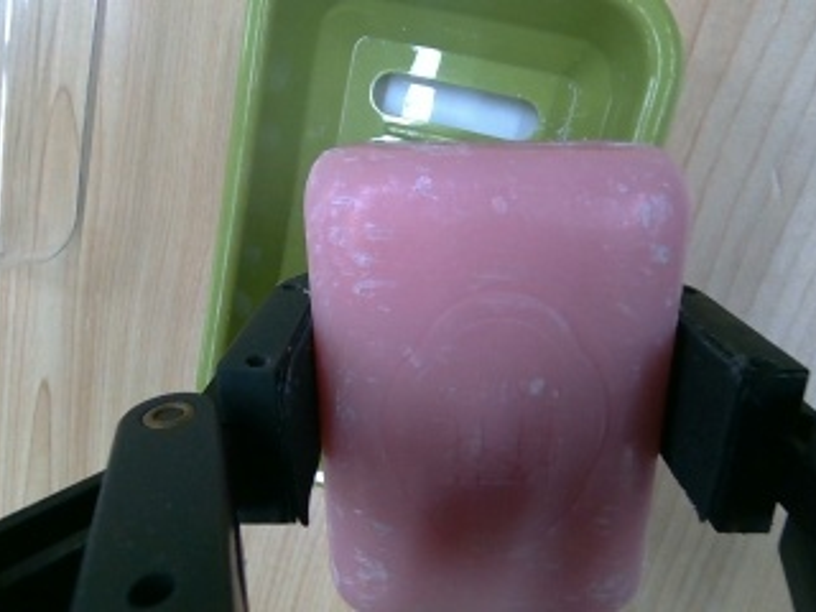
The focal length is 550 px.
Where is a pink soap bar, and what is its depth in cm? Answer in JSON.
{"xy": [495, 251], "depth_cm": 7.1}
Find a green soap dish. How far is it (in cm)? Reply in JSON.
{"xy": [363, 70], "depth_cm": 14.1}
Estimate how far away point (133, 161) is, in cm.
16.7
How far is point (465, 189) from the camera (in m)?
0.07
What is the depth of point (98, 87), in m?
0.17
